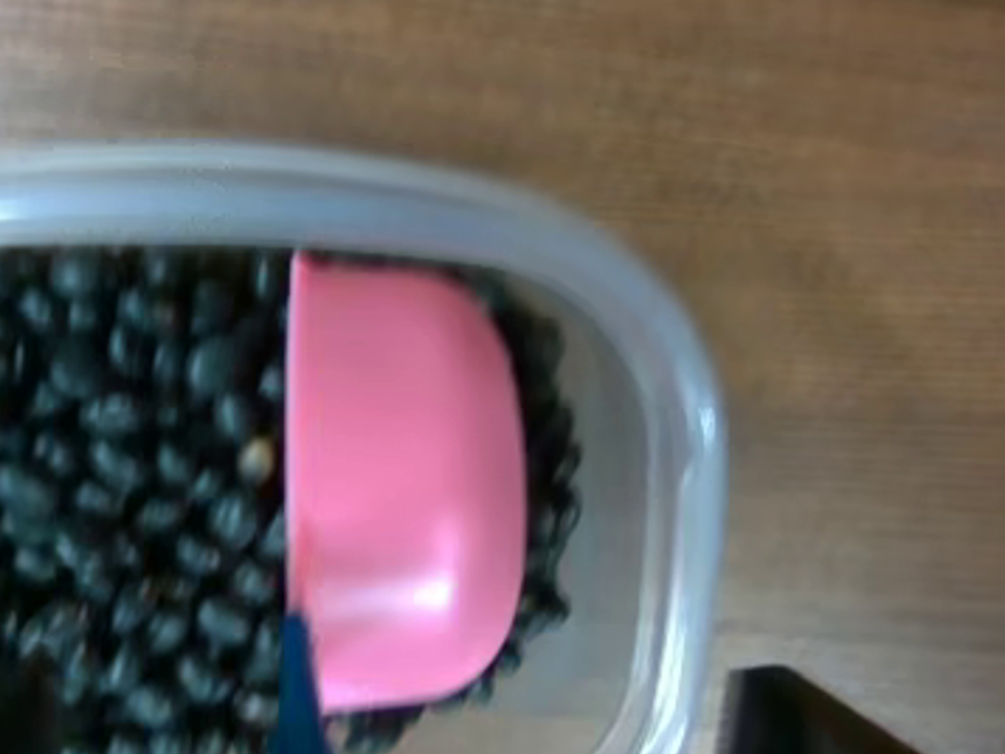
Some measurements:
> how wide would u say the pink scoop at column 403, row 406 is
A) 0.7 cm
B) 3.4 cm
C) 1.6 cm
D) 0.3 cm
B
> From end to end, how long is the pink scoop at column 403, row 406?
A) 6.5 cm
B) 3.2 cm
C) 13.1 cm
A
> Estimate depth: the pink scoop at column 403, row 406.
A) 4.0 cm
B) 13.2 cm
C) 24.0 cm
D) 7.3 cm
B
